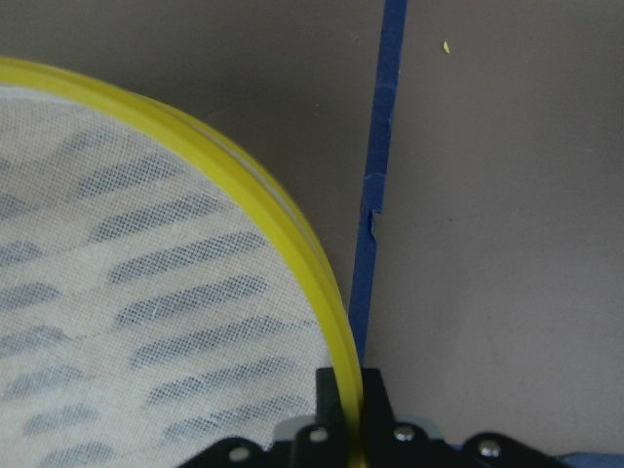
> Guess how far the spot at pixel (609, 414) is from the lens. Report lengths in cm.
Approximately 23.3 centimetres.
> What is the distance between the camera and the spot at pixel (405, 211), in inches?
Approximately 8.4 inches.
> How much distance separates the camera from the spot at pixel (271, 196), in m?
Approximately 0.129 metres.
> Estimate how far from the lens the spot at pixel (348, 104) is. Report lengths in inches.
Approximately 8.1 inches.
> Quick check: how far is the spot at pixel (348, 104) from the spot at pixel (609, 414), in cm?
Approximately 20.7 centimetres.
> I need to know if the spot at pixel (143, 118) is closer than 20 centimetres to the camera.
Yes.
